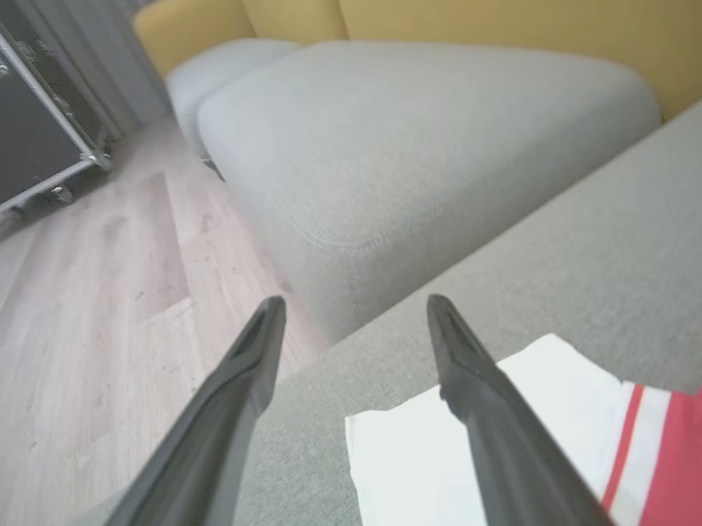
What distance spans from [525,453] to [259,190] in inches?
22.91

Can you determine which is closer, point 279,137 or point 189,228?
point 279,137

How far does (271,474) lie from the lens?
20.1cm

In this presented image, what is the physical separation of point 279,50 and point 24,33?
1.566m

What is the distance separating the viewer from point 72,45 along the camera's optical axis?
245.2 centimetres

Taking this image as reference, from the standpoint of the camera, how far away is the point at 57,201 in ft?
6.786

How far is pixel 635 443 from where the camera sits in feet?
0.487

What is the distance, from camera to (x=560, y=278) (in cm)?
23.7

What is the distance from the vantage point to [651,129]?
50.4cm

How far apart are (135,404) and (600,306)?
2.875 feet

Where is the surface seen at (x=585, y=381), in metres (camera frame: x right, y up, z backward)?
(0.118, -0.060, -0.177)

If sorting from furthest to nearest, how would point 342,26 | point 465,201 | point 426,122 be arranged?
point 342,26 > point 426,122 > point 465,201

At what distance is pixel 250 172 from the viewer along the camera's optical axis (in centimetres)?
64.2

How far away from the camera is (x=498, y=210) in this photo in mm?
425

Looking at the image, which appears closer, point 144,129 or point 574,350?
point 574,350

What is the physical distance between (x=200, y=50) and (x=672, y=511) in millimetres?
2572

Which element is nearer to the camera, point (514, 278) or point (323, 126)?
point (514, 278)

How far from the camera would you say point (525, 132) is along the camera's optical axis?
1.458 feet

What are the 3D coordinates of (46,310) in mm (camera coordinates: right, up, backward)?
(-1022, -157, -1184)

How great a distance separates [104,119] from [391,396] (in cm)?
331.9

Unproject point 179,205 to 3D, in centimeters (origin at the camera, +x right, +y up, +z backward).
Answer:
(-70.1, 23.4, -148.3)

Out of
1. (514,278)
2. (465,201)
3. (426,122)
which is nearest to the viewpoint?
(514,278)

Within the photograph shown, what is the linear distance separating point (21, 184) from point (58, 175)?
0.567 feet
